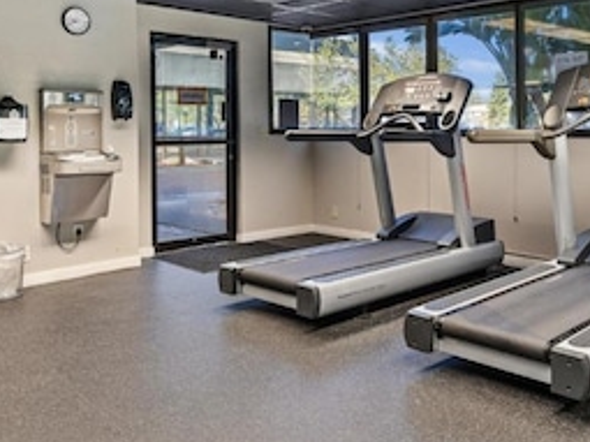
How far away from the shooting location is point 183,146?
23.7ft

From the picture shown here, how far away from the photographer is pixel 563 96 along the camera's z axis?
14.7 ft

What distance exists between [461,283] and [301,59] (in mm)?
3819

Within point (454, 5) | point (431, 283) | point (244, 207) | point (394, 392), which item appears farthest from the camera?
point (244, 207)

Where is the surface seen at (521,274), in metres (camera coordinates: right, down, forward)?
(1.57, 0.35, 4.45)

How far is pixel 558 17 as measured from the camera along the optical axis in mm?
5691

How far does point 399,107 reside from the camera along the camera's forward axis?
213 inches

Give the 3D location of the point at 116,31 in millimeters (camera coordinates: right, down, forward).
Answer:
(-1604, -1755, 5984)

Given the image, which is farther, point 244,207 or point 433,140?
point 244,207

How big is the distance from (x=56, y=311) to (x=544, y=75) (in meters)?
4.59

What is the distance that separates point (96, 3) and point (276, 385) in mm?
3981

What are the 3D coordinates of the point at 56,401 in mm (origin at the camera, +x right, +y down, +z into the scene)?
(-1133, 848, 3434)

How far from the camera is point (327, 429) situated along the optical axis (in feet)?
9.97

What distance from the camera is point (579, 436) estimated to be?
2886 mm

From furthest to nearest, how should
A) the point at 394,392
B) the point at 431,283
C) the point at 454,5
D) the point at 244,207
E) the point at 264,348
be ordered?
the point at 244,207
the point at 454,5
the point at 431,283
the point at 264,348
the point at 394,392

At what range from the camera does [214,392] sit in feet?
11.4

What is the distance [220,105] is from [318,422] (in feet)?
16.5

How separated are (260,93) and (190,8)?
4.36 ft

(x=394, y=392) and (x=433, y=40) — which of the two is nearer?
(x=394, y=392)

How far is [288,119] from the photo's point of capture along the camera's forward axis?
7.64 m

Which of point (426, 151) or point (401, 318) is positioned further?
point (426, 151)

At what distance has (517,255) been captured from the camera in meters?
6.12

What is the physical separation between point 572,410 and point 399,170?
4310 millimetres
